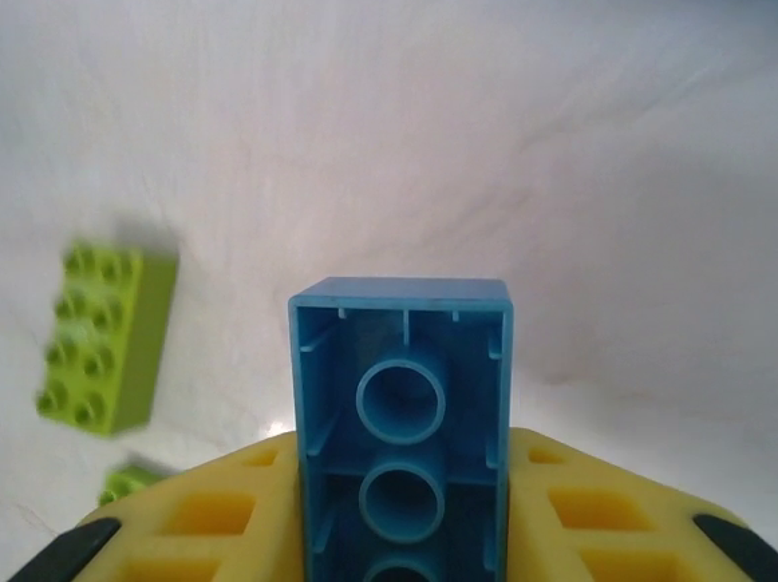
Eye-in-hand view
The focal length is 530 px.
Quick one: is the lime green brick seen at (103, 351) under 5.6cm wide? Format: JSON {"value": true}
What is the longest dimension of the lime green brick seen at (103, 351)? (in centimeters) Format: JSON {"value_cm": 6.0}
Could you tell me how far apart the light blue lego seen at (402, 360) and the lime green brick seen at (103, 351) really are? (in centimeters) Format: JSON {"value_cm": 13.6}
